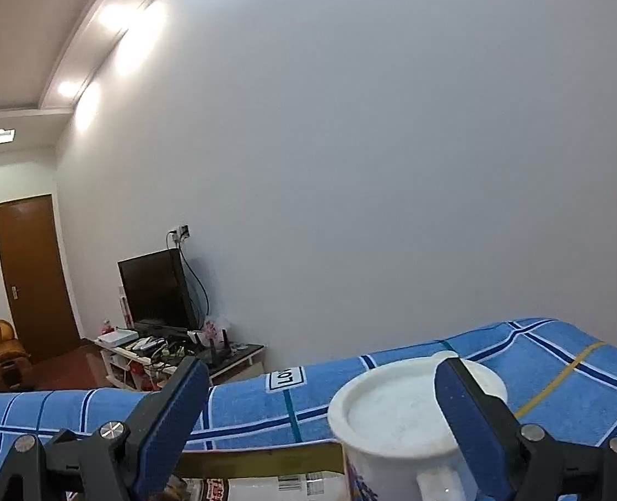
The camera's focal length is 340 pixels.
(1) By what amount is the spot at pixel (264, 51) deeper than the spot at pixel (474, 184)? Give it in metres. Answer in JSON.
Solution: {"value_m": 0.374}
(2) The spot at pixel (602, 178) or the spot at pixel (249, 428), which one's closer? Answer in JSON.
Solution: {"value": "spot at pixel (249, 428)"}
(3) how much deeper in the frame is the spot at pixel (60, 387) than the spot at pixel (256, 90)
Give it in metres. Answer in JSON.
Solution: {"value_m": 0.995}
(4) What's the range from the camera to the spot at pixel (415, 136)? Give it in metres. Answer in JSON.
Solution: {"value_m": 1.018}
